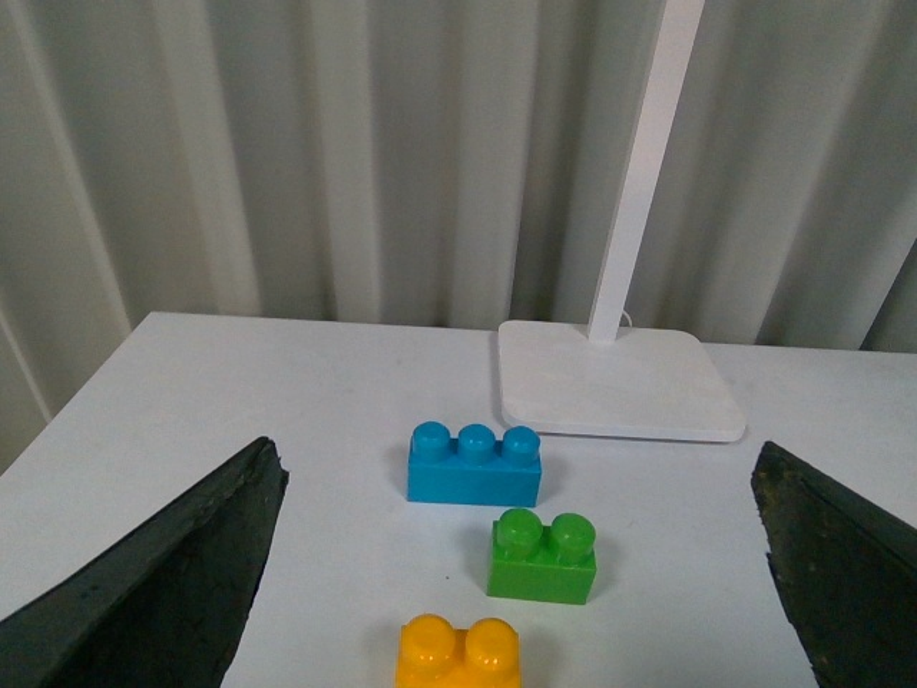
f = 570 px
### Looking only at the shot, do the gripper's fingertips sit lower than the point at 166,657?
no

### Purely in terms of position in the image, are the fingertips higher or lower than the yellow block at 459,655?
higher

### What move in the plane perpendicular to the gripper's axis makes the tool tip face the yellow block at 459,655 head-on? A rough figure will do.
left 1 centimetre and down 21 centimetres

